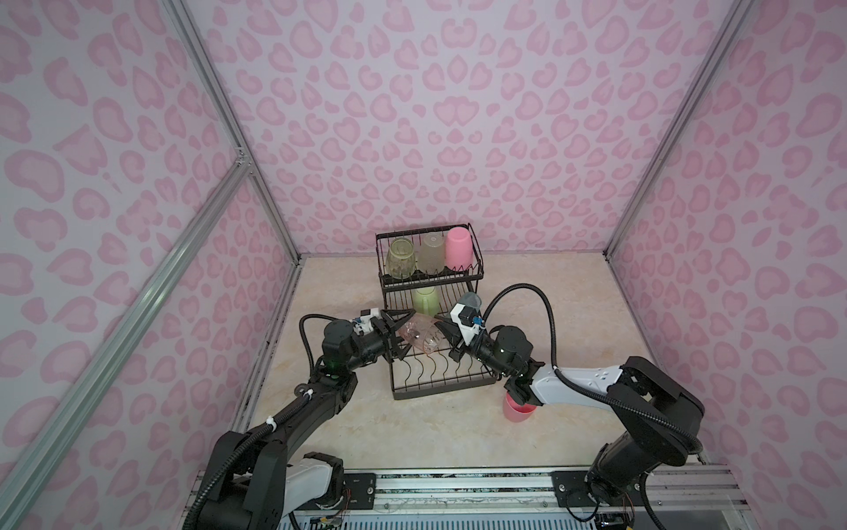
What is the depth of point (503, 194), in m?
1.078
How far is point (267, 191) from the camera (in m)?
1.030
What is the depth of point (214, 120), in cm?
83.7
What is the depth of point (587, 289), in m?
1.128
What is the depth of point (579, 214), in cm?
113.7
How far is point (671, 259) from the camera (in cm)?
96.5
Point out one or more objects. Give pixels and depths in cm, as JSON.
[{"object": "bright green plastic cup", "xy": [401, 263], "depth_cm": 84.7}, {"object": "pink plastic cup", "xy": [459, 250], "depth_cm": 87.8}, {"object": "pale green textured cup", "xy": [430, 253], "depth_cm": 87.2}]
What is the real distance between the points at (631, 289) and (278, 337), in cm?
119.5
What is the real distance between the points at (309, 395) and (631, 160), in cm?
106.6
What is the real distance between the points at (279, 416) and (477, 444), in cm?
50.2
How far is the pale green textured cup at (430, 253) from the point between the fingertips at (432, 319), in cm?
19.2
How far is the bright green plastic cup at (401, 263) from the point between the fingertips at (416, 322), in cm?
16.1
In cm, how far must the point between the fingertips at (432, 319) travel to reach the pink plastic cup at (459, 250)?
21.3
